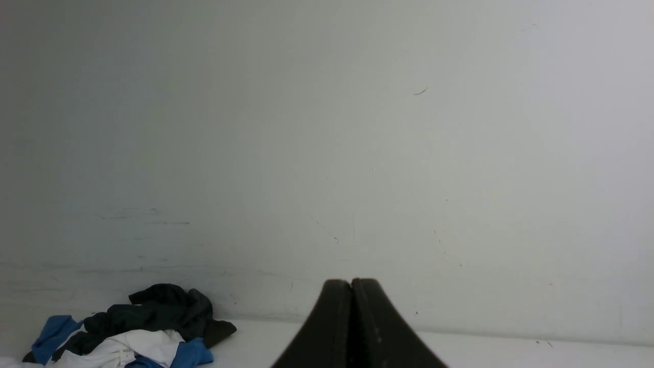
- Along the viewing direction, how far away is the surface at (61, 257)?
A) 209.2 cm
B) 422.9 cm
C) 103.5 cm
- C) 103.5 cm
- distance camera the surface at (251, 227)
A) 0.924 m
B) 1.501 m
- A) 0.924 m
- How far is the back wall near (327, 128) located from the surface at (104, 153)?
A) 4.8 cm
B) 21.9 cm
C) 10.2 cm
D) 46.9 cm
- D) 46.9 cm
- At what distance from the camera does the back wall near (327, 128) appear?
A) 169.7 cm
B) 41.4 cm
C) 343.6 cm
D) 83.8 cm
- D) 83.8 cm
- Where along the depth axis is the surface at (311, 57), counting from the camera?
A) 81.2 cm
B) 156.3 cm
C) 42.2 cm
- A) 81.2 cm
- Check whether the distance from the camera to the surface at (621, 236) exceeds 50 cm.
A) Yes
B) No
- A) Yes
